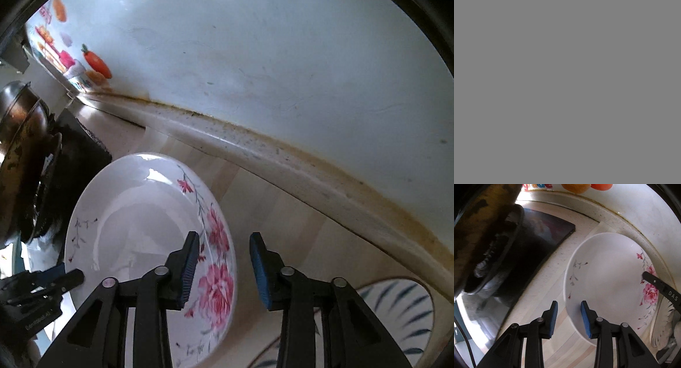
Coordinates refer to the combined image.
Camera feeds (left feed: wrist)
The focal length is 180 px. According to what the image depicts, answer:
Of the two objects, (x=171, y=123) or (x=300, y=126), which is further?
(x=171, y=123)

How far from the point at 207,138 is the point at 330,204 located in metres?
0.107

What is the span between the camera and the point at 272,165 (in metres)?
0.122

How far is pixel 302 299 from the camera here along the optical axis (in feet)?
0.183

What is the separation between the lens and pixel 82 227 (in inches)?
5.99

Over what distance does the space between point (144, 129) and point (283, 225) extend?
205 millimetres

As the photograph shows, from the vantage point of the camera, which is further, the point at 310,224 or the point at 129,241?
the point at 129,241

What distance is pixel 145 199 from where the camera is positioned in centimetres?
16.3

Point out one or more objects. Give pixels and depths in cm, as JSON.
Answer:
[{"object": "white wall", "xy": [283, 67], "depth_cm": 5.7}]

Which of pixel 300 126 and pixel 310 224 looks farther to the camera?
pixel 310 224

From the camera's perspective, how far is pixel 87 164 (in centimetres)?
23.8

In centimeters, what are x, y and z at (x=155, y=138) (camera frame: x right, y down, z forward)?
(-8.7, -5.6, 20.1)

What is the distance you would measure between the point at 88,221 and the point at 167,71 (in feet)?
0.582

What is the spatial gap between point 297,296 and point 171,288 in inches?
2.13

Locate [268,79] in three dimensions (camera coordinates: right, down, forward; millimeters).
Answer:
(18, -46, 68)

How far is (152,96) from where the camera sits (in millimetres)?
148

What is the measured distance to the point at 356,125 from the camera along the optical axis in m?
0.058

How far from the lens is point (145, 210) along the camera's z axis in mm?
161
